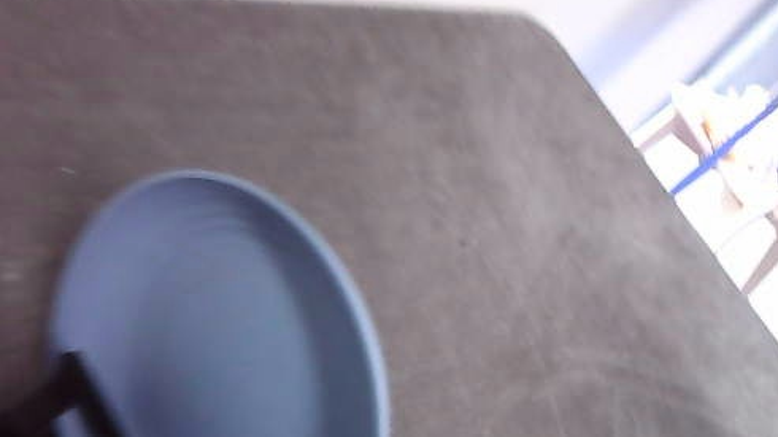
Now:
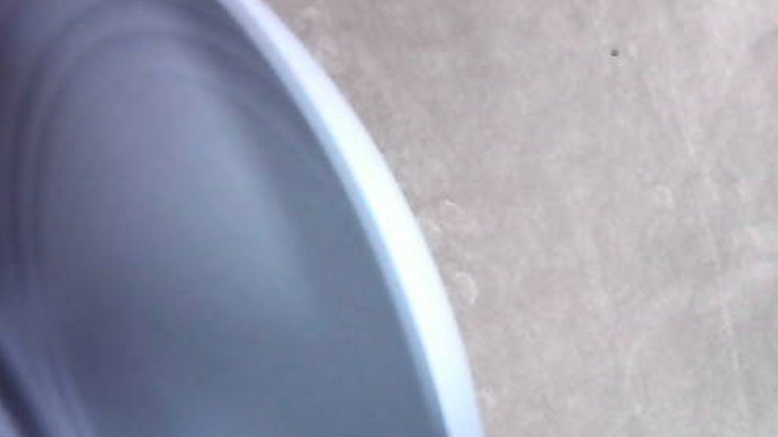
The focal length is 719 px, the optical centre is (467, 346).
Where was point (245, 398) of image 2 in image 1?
[255, 383]
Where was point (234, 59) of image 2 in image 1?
[256, 228]
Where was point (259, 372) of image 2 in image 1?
[263, 368]
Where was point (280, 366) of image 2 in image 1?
[274, 362]
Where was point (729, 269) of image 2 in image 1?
[553, 374]
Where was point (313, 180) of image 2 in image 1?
[291, 273]
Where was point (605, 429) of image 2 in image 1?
out of view
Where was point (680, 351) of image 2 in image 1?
[522, 425]
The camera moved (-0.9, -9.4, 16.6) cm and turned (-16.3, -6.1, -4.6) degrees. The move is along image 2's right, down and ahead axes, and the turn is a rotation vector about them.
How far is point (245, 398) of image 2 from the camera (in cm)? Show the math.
Match in image 1: (255, 383)
Lens distortion: small
With the camera's turn undone = (255, 383) rotated by (16.3, 6.1, 4.6) degrees = (337, 163)
Shift in y = 163 - 398 = -235 px
Pixels from centre = 163 - 346 = -183 px
Depth = (focal length * move down - pixels from centre * move ahead) / shift = (719 * (-9.4) - (-183) * 16.6) / (-235) = (-6758.6 - (-3037.8)) / (-235) = -3720.8 / (-235) = 15.8 cm
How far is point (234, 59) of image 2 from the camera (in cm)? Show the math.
Match in image 1: (256, 228)
Lens distortion: small
With the camera's turn undone = (256, 228) rotated by (16.3, 6.1, 4.6) degrees = (341, -8)
Shift in x = 341 - 234 = 107 px
Pixels from centre = 341 - 467 = -126 px
Depth = (focal length * move right - pixels from centre * move ahead) / shift = (719 * (-0.9) - (-126) * 16.6) / 107 = (-647.1 - (-2091.6)) / 107 = 1444.5 / 107 = 13.5 cm
